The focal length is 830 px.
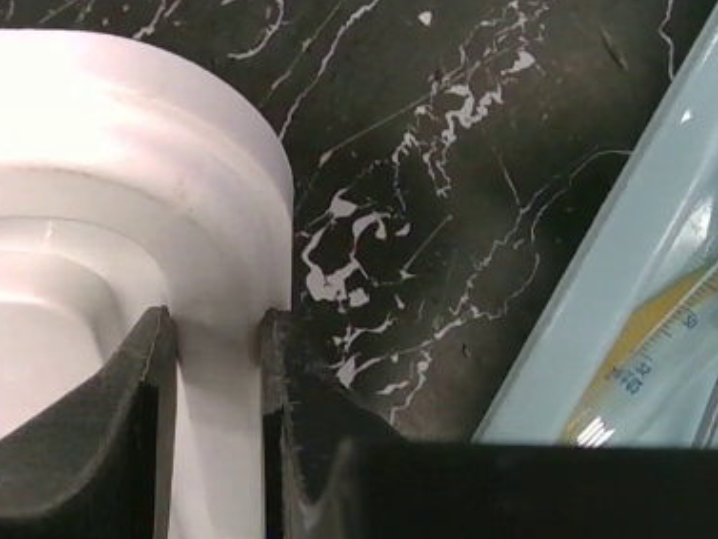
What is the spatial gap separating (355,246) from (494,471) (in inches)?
10.82

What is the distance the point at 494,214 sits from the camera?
29.6 centimetres

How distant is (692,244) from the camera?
0.893 ft

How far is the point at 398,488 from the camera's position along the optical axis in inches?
1.33

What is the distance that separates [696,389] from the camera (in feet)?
0.919

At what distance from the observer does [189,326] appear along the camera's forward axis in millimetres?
140

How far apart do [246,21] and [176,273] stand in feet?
0.650

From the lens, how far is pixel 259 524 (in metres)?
0.180

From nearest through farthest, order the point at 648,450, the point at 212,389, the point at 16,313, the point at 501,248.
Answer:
the point at 648,450
the point at 16,313
the point at 212,389
the point at 501,248

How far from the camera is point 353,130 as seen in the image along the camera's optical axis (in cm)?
30.3

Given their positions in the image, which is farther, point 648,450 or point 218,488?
point 218,488

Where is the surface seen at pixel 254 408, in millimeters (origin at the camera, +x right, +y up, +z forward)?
(-20, -26, 154)

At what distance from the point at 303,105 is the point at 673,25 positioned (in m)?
0.127

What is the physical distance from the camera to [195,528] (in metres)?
0.175

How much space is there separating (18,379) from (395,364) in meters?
0.185

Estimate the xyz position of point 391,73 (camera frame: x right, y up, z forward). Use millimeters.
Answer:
(11, 71, 297)

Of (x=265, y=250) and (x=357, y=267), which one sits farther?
(x=357, y=267)

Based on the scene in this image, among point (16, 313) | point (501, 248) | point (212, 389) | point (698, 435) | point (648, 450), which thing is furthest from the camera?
point (501, 248)

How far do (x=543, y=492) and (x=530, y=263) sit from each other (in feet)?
0.876

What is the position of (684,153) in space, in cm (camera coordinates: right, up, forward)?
(5.4, 2.0, 14.4)

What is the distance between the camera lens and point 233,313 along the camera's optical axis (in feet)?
0.457

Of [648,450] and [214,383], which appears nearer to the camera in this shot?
[648,450]

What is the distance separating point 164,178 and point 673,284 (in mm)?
204
